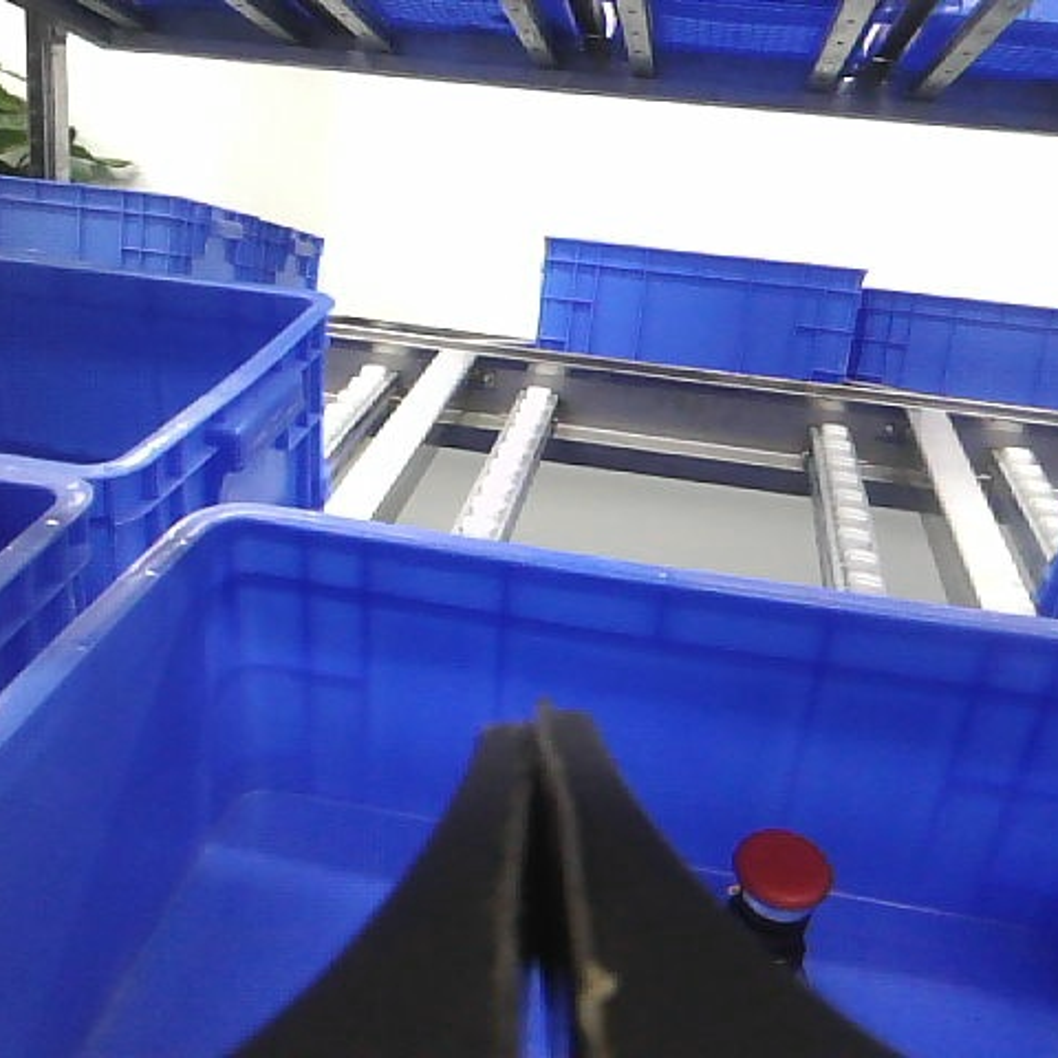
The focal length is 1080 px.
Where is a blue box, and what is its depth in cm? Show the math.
Position in the image: (633, 303)
Edge pixels: (544, 295), (853, 326)
Apparent size = sqrt((853 - 544)**2 + (326 - 295)**2) = 311 px
Real size ~ 41.7 cm
Depth = focal length * real size / apparent size = 1080 * 41.7 / 311 = 144.8 cm
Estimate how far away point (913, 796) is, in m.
0.49
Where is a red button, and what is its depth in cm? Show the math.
Position in the image: (783, 871)
Edge pixels: (735, 869), (832, 869)
Apparent size = 832 - 735 = 97 px
Real size ~ 3.9 cm
Depth = focal length * real size / apparent size = 1080 * 3.9 / 97 = 43.4 cm
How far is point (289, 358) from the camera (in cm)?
70.8
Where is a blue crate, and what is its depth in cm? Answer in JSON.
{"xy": [186, 805], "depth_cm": 49.8}
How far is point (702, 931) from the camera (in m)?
0.07
